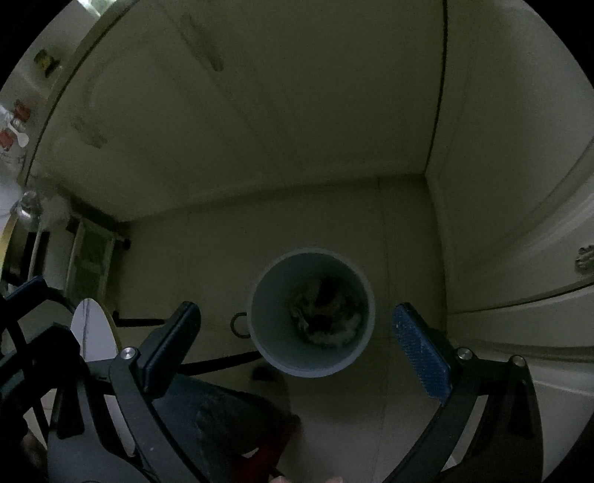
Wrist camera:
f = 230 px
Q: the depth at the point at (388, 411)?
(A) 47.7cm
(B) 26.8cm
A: A
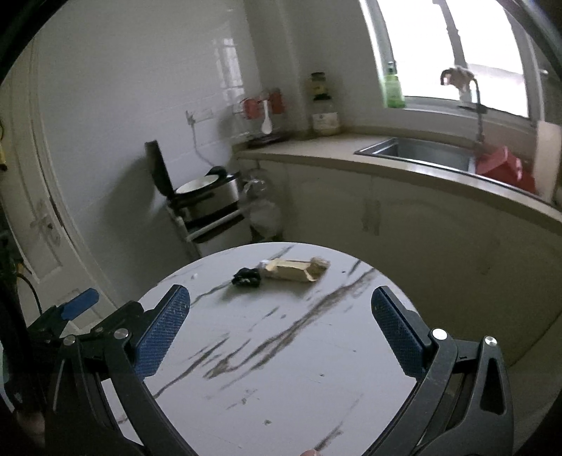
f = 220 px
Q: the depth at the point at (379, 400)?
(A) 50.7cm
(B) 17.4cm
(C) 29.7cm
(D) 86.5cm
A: B
